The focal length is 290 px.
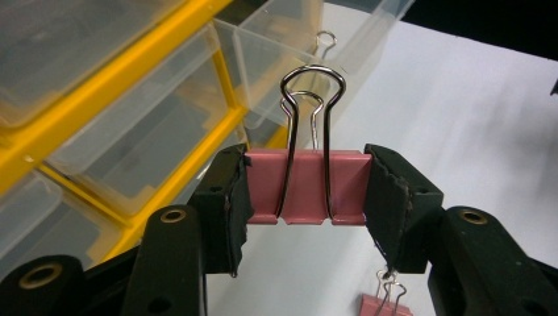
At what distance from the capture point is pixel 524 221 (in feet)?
0.973

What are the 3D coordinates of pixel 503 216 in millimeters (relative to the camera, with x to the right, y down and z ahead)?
(238, 62, 300)

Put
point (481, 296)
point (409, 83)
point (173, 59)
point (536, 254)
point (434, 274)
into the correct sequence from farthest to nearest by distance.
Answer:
point (409, 83), point (536, 254), point (173, 59), point (434, 274), point (481, 296)

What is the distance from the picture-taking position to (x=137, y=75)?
149 millimetres

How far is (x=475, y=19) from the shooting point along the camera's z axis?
112.6cm

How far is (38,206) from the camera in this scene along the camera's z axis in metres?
0.131

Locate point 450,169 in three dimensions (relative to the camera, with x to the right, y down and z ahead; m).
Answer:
(0.201, 0.013, 0.333)

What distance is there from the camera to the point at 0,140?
11.7cm

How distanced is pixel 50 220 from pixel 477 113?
45.0cm

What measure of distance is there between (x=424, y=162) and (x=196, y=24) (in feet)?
0.960

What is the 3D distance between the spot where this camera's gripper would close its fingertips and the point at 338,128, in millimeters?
273

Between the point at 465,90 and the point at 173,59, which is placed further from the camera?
the point at 465,90

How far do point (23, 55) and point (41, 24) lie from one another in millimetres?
15

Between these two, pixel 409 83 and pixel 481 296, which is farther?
pixel 409 83

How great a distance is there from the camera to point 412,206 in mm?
73

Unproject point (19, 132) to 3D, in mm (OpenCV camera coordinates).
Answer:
(-111, -11, 121)

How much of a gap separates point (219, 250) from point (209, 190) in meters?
0.017

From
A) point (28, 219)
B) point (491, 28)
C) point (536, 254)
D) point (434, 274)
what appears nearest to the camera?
point (434, 274)

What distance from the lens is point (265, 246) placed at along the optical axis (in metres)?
0.300

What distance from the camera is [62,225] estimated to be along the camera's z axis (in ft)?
0.510

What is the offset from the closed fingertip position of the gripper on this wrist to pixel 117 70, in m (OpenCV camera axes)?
(-0.089, -0.051, 0.026)

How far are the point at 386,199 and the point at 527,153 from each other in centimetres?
36.7

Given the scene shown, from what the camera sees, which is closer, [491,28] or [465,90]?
[465,90]

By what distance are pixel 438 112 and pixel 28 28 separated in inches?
16.09

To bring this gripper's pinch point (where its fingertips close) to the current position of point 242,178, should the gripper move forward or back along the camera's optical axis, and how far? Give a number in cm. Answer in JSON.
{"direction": "back", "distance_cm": 2.3}

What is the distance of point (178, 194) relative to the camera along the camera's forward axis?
0.218 m

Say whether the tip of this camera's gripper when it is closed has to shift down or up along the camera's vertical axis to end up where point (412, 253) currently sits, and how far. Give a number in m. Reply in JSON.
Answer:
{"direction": "down", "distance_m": 0.019}
